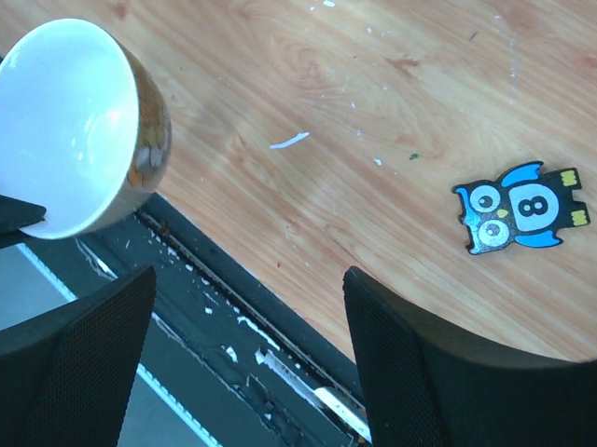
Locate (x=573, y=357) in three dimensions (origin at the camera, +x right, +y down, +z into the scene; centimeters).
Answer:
(18.2, 8.9, 28.2)

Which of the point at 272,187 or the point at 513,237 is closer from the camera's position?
the point at 513,237

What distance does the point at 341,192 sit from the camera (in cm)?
31.4

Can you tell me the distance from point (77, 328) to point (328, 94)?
266 mm

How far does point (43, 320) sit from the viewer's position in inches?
3.43

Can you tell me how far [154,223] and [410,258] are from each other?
9.13 inches

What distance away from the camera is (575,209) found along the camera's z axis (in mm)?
257

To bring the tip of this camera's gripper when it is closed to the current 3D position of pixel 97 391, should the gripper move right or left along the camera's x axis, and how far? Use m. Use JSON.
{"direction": "left", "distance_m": 0.031}

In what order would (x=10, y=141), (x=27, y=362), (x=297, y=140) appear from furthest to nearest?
(x=297, y=140), (x=10, y=141), (x=27, y=362)

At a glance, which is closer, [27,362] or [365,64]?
[27,362]

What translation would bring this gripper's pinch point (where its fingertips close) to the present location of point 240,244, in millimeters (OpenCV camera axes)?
(-32, -1, 196)

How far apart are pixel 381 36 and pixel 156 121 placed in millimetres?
186

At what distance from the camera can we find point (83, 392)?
88 millimetres

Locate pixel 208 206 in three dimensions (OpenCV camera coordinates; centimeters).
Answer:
(-8.0, -1.5, 34.9)

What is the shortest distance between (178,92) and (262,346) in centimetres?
23.6

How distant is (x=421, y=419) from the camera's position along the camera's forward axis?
0.08 m

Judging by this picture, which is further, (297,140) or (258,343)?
(258,343)

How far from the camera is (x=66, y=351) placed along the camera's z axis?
3.13 inches

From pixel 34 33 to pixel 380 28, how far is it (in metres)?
0.23

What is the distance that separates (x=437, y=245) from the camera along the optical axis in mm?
299

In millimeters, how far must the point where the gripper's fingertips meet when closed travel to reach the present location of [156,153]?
89

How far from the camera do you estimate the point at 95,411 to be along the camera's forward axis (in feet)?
0.31

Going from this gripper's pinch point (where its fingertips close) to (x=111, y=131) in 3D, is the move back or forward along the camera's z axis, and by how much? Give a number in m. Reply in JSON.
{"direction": "forward", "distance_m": 0.077}

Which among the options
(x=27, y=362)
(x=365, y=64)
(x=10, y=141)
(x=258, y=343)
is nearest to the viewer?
(x=27, y=362)

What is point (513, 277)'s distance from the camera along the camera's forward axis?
0.29 meters

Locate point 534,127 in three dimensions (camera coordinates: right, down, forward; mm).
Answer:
(154, -63, 274)

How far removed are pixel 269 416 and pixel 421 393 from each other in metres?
0.31
